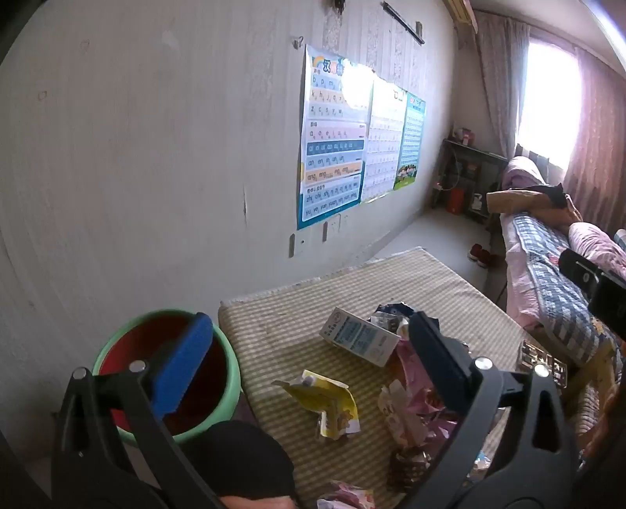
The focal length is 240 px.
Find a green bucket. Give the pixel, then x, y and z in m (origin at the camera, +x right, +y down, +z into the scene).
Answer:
[231,376], at (-0.105, 0.170, 0.271)

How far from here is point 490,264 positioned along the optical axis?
1.322m

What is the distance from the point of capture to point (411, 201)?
1704mm

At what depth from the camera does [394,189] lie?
1333 millimetres

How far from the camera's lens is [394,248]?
154.4cm

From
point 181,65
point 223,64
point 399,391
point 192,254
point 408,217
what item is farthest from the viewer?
point 408,217

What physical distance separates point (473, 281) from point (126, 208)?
5.425ft

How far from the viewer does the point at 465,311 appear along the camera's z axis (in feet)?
1.409

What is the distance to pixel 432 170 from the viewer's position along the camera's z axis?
191.6cm

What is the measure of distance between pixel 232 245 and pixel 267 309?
263mm

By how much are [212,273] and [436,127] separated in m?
1.963

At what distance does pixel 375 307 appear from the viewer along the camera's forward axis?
43.9 centimetres

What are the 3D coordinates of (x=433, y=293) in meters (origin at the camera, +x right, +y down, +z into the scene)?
(0.270, 0.104, 0.480)

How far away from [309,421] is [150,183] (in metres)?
0.487

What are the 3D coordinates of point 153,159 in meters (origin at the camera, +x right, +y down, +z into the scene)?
(-0.304, -0.167, 0.371)

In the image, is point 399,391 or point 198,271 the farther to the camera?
point 198,271

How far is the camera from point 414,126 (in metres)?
1.252

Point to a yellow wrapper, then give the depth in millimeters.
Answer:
[328,407], 245 millimeters

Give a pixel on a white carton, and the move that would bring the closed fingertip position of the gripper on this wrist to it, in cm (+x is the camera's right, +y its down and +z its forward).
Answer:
(358,340), offset (6.8, 10.1, 19.3)
